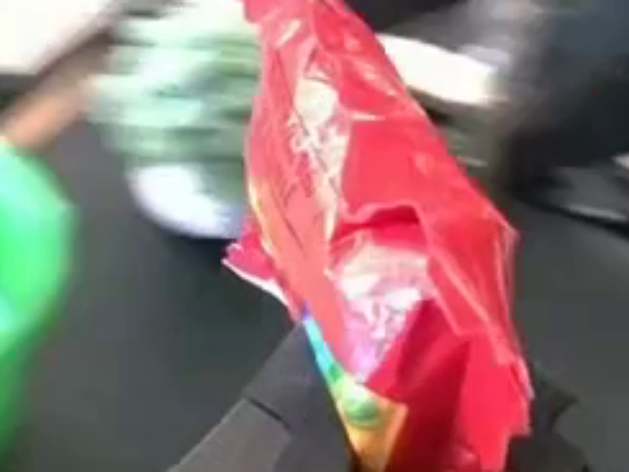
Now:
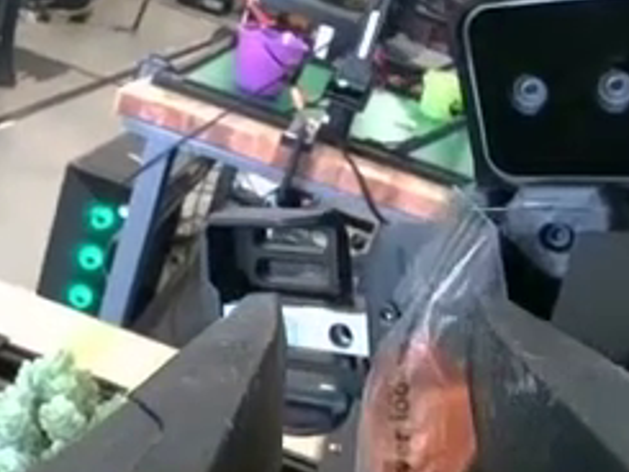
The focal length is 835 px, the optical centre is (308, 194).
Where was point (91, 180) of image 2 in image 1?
out of view
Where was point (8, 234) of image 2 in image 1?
out of view
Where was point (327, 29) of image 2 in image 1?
out of view
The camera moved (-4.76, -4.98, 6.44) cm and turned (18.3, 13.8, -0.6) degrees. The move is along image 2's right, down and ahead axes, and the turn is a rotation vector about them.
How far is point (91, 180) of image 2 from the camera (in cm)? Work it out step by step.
Match in image 1: out of view, so can't triangulate
Estimated depth ~ 212.4 cm
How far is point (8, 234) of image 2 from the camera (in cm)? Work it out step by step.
Match in image 1: out of view, so can't triangulate
Estimated depth ~ 279.9 cm
